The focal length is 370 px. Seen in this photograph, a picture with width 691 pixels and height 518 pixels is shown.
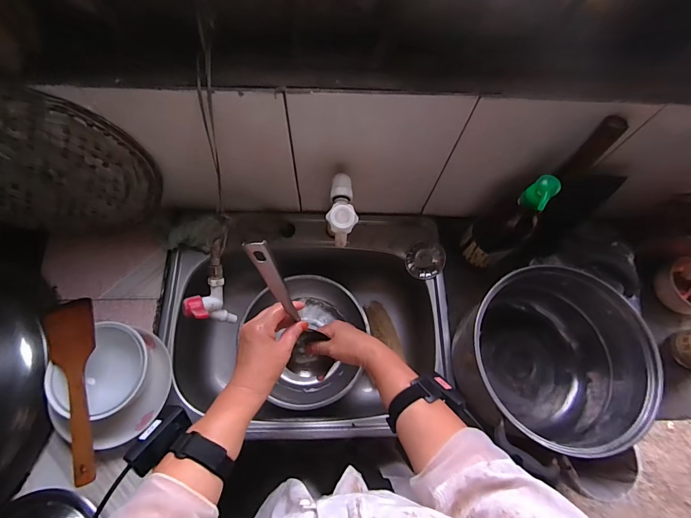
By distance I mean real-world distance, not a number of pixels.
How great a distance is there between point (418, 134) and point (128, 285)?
2.237 feet

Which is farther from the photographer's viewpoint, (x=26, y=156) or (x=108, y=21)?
(x=26, y=156)

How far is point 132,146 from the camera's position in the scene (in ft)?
1.816

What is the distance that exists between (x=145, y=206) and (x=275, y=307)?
1.213ft

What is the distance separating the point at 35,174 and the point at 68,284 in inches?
8.55

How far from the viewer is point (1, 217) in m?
0.621

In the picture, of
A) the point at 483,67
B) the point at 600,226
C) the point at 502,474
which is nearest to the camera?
the point at 502,474

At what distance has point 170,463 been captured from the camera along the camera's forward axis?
0.366 metres

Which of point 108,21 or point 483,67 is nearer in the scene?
point 108,21

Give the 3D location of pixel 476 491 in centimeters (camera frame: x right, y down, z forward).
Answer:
(12.5, 22.3, 35.1)

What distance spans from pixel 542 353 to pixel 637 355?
151 mm

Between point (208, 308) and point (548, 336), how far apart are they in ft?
2.031

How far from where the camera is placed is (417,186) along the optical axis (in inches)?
35.08

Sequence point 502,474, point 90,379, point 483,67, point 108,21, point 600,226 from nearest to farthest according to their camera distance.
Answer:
point 502,474, point 108,21, point 483,67, point 90,379, point 600,226

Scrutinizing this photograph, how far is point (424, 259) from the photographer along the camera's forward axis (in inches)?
29.40

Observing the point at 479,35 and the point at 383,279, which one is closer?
the point at 479,35

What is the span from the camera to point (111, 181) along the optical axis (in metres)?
0.606

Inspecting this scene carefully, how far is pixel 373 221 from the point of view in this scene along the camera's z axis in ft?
2.498

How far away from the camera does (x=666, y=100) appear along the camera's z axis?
51.2 centimetres

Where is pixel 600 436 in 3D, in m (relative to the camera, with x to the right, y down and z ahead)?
(0.380, 0.266, 0.546)

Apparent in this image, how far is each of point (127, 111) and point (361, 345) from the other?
2.484ft

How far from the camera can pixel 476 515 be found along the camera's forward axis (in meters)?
0.321

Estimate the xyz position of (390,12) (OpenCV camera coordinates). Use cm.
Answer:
(5.4, -30.0, 44.5)
